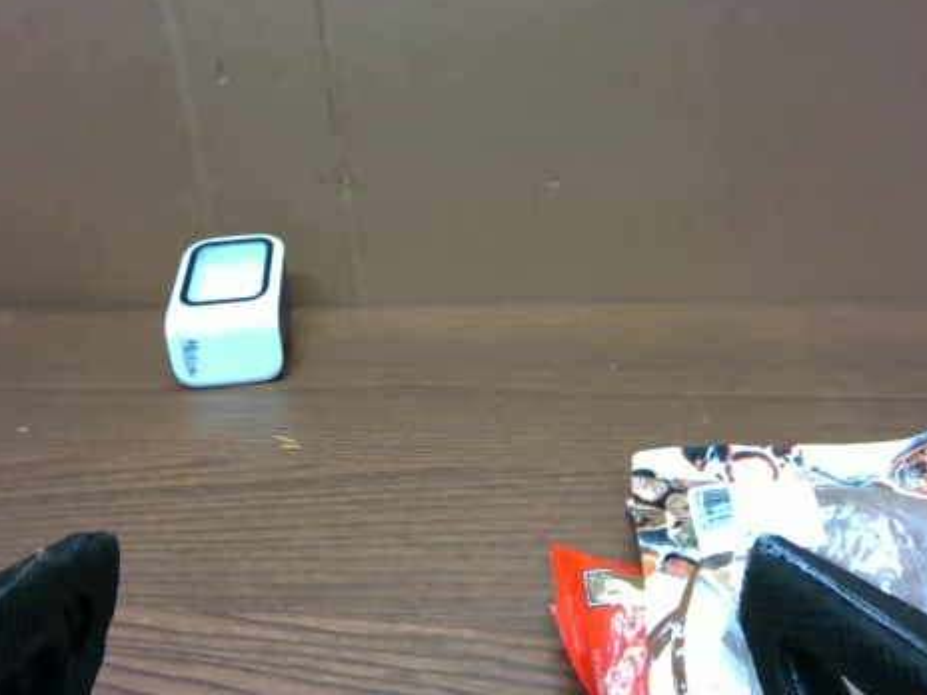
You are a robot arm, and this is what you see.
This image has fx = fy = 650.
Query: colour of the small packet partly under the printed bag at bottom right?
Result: bright red
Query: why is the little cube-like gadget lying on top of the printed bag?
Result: It isn't on the bag; it's on the table over at the left, near the back panel.
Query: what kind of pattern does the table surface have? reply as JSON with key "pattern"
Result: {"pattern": "wood grain"}
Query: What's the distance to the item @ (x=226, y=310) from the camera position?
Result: 51.3 cm
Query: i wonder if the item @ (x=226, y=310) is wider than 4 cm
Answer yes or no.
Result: Yes
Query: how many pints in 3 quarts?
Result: 6 pints
